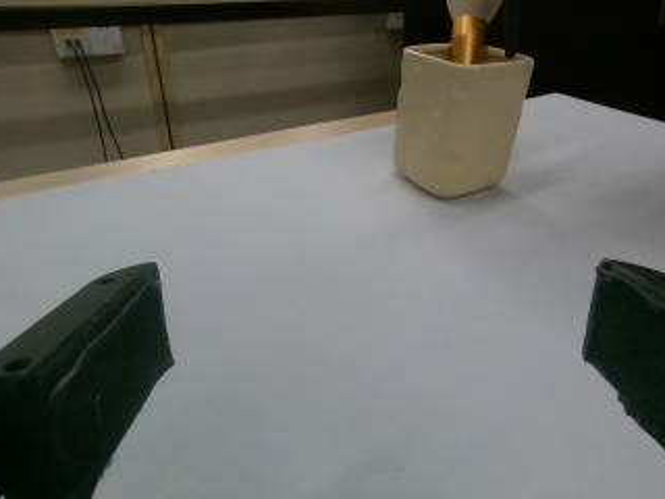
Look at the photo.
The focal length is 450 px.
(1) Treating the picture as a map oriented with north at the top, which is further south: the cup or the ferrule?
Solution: The cup.
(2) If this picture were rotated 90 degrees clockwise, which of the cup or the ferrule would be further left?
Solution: The cup.
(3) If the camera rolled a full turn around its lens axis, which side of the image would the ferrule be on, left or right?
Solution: Right.
